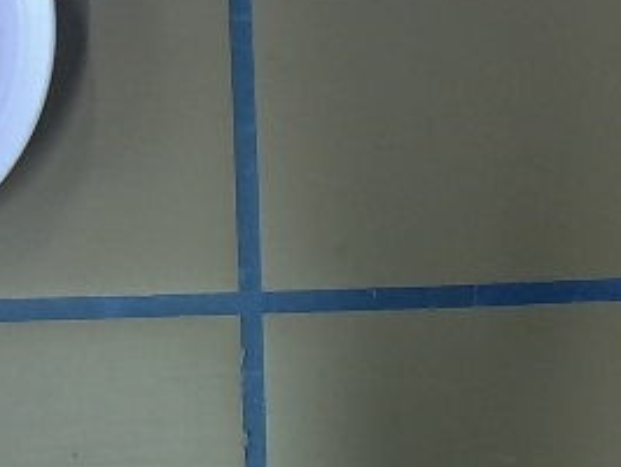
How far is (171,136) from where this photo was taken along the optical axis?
0.477m

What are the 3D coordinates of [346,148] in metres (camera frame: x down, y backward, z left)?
(-0.037, -0.474, -0.016)

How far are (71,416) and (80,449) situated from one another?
0.049 feet

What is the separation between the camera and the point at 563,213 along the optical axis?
47.0cm

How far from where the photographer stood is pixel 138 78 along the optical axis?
1.568 feet

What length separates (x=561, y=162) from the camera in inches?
18.51

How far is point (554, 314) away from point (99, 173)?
0.208 metres

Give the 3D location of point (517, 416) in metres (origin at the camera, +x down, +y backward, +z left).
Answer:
(0.081, -0.470, -0.092)

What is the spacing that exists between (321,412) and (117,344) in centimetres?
9.4

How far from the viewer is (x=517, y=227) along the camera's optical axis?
0.471 metres

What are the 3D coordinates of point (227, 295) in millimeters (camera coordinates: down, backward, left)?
(27, -475, 36)

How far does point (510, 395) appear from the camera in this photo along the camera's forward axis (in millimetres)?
470

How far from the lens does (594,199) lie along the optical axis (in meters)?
0.470

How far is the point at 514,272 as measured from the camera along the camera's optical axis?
1.544ft

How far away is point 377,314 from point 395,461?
6.6 cm

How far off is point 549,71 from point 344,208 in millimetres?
107

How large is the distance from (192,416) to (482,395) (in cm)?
12.8

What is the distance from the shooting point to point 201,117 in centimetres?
47.7
